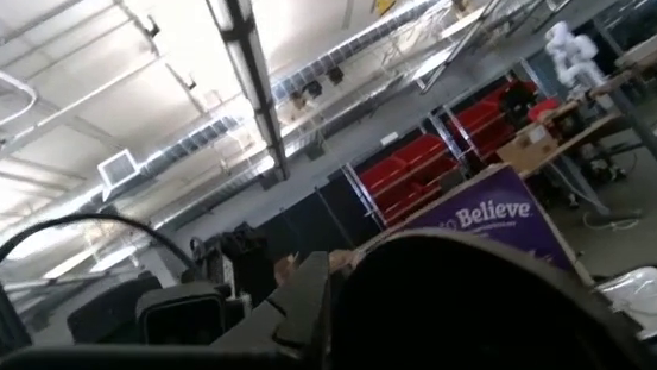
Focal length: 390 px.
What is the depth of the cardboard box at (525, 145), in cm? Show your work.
Physical size ≈ 27.9 cm
Edge pixels: (516, 135), (541, 162)
Apparent size = √((541 - 516)² + (162 - 135)²) = 37 px
Depth = focal length · physical size / apparent size = 390 · 27.9 / 37 = 294.1 cm
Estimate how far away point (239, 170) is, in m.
4.550
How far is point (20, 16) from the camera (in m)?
2.110
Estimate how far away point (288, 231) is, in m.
4.705
